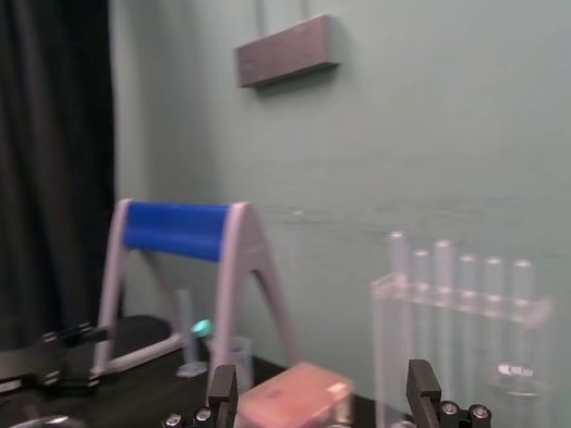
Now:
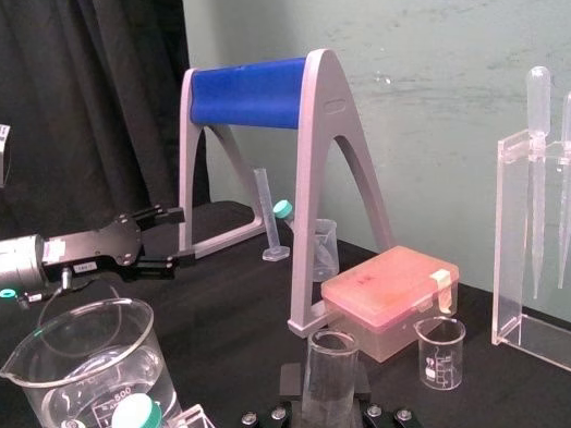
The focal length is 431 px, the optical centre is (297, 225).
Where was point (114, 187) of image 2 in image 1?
[25, 298]
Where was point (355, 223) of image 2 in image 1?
[267, 339]
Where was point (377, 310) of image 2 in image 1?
[283, 422]
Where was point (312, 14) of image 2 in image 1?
[235, 152]
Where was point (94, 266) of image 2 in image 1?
[15, 385]
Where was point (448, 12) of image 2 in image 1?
[344, 165]
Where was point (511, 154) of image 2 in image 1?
[383, 291]
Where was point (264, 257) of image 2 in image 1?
[182, 372]
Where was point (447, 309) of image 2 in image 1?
[343, 419]
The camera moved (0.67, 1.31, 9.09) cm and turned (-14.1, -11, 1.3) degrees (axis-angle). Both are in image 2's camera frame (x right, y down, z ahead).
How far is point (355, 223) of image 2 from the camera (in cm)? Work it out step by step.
Same point in image 1: (267, 339)
Lens distortion: small
With the camera's turn undone = (267, 339) rotated by (14.1, 11, -1.3) degrees = (351, 230)
Shift in y = 230 - 223 = 7 px, too small to triangulate
Depth by eye ≈ 101.7 cm
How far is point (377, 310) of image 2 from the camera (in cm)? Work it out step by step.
Same point in image 1: (283, 422)
Lens distortion: small
With the camera's turn undone = (283, 422) rotated by (14.1, 11, -1.3) degrees = (368, 305)
Shift in x = 368 - 377 = -9 px, too small to triangulate
Depth by eye ≈ 38.2 cm
